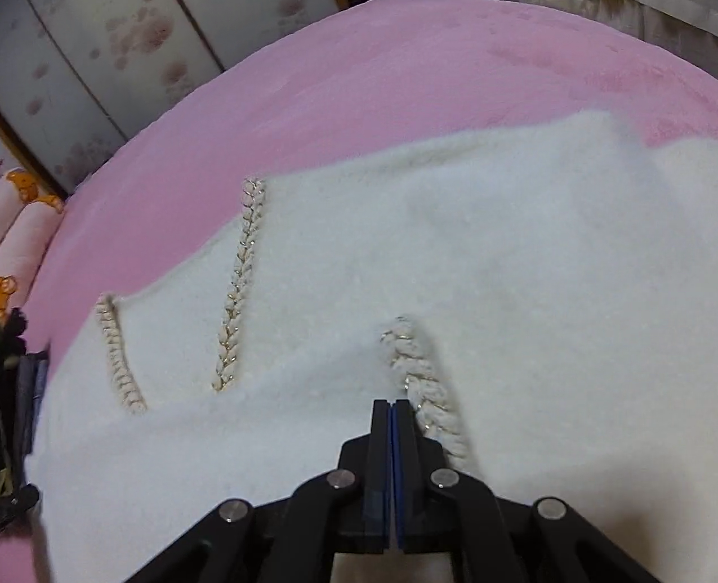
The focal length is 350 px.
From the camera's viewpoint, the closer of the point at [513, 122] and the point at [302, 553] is the point at [302, 553].
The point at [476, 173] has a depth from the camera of 187 mm.
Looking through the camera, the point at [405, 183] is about 206 mm away.
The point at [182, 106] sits 899 mm from the camera.
